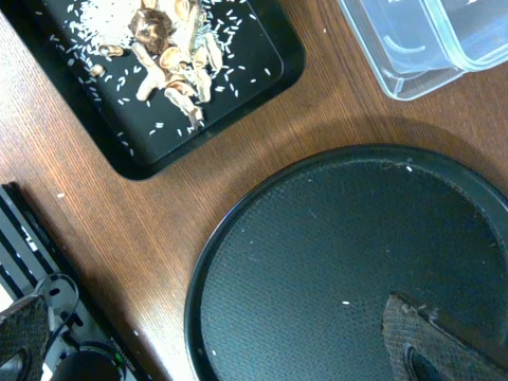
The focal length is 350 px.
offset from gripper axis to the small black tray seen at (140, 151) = 7.6 centimetres left, 3.9 centimetres down.
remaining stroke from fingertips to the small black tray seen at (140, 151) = 24.1 centimetres.
